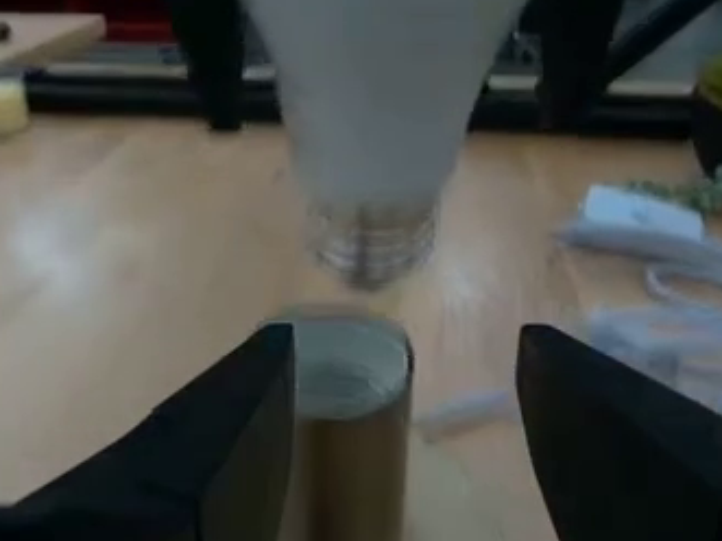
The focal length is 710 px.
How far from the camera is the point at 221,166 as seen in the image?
48.8 cm

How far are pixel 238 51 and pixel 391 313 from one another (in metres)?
0.22

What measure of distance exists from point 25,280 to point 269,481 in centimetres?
30.4

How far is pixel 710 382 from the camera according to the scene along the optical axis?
0.903ft

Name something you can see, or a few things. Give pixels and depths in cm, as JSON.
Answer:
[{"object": "socket", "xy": [345, 433], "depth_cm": 15.4}]

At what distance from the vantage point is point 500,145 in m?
0.54

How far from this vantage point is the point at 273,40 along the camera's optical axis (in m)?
0.10

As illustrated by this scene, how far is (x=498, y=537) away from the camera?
218mm

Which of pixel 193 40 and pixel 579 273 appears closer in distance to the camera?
pixel 193 40

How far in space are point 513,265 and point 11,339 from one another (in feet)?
0.80

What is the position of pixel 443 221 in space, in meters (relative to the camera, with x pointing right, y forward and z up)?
(0.049, 0.419, 0.029)

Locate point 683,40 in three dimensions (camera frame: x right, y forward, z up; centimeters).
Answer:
(25.7, 55.9, 18.4)

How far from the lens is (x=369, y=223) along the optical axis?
0.12m

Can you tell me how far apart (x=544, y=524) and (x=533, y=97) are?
1.369 feet

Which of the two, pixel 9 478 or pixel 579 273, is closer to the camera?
pixel 9 478

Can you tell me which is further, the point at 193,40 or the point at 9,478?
the point at 9,478

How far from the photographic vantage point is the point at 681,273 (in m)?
0.36

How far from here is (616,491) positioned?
0.08 meters
